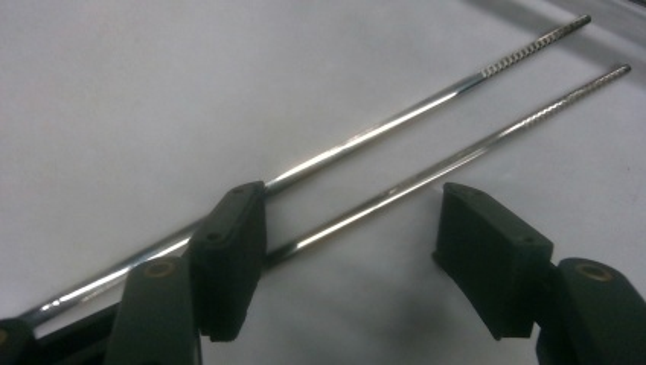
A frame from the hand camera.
Report the depth value at the spot at pixel x=270, y=344. Tell me briefly.
Answer: 0.106 m, roughly.
Check whether the spot at pixel x=514, y=268 lies at a greater depth than the chopsticks at x=396, y=122. (yes/no)
Answer: no
What depth does the camera see the spot at pixel x=518, y=321 at? Answer in a sentence.
Answer: That's 0.067 m.
Is the spot at pixel x=354, y=119 less than 0.2 m away from where the picture was taken? (yes/no)
Answer: yes
Tell which is farther away: the spot at pixel x=153, y=266 or the spot at pixel x=579, y=117. Answer in a sentence.
Answer: The farther one is the spot at pixel x=579, y=117.
What distance separates the spot at pixel x=378, y=245 from the camera? Tell me briefly.
Answer: Looks like 0.108 m.
How far would I have to move to get from the spot at pixel x=514, y=268 to the spot at pixel x=354, y=119 in a straight line? Tell me briefly.
Answer: 0.065 m
